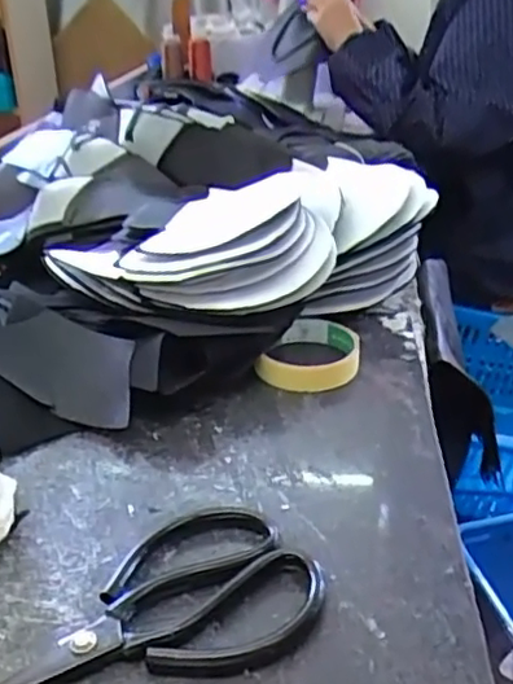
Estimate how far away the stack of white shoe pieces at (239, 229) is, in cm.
64.7
